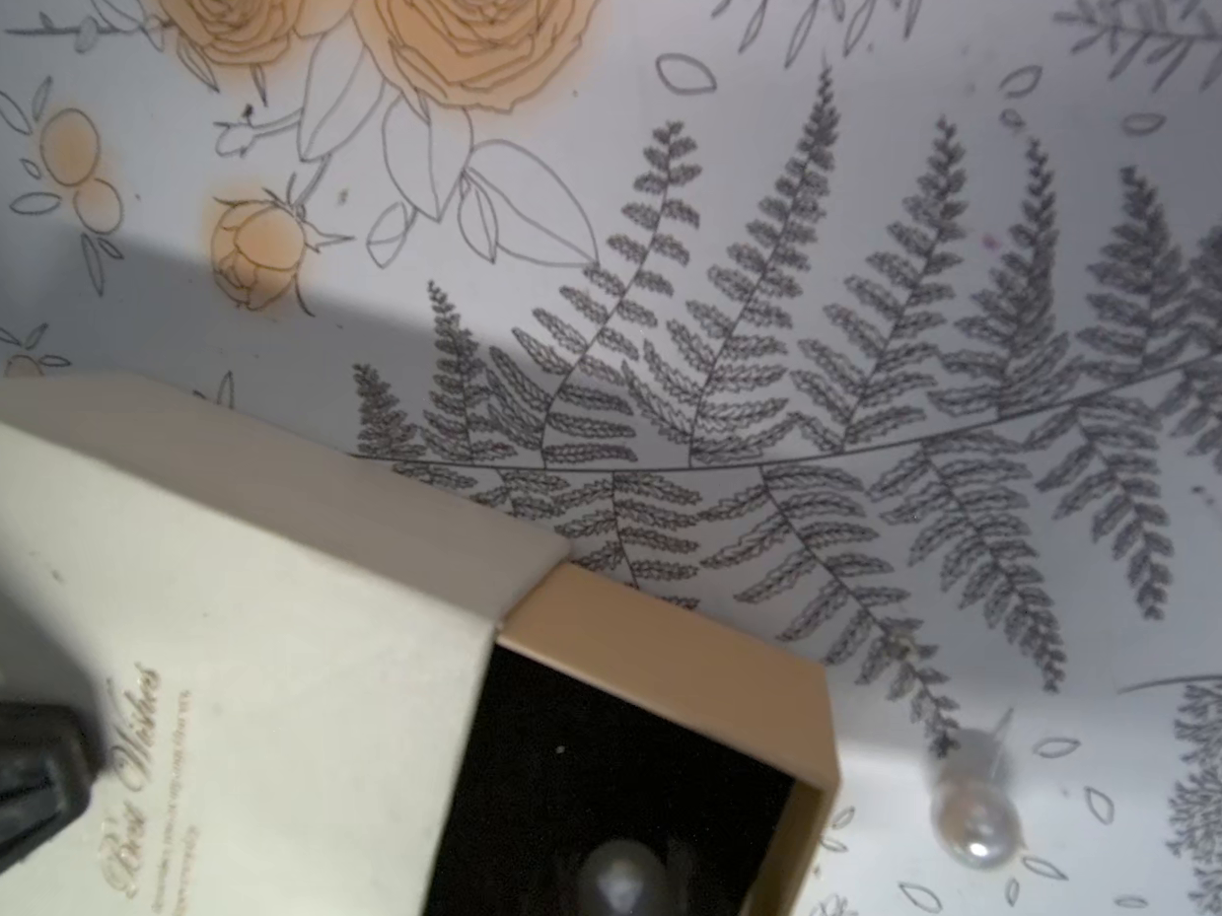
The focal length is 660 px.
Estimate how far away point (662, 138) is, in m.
0.101
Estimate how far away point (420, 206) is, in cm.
10.9
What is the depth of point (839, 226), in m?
0.099
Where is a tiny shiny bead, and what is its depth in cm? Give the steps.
Location: (622, 876)
Edges: (578, 899), (667, 899)
Apparent span = 667 - 578 = 89 px
Physical span ~ 1.0 cm
Depth = focal length * physical span / apparent span = 660 * 1.0 / 89 = 7.4 cm
